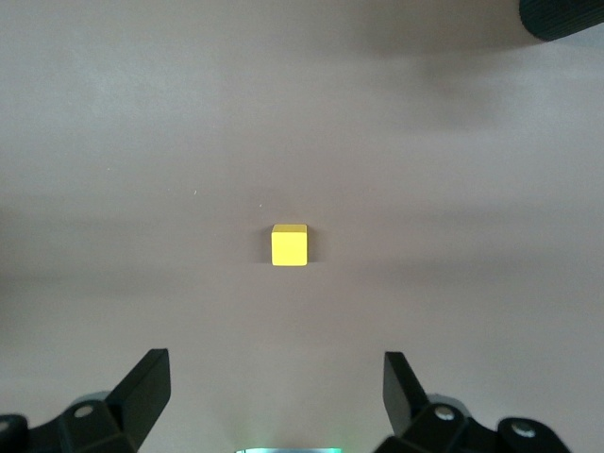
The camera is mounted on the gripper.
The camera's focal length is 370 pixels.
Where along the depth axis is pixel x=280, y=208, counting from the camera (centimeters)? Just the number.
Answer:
54.9
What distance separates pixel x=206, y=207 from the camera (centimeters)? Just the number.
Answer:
54.9
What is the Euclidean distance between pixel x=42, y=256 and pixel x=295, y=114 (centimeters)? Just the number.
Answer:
45.4
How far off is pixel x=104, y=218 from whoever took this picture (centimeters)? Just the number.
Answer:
55.5
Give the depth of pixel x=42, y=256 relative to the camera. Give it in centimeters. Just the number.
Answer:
57.1
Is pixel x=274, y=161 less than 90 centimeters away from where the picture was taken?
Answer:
Yep
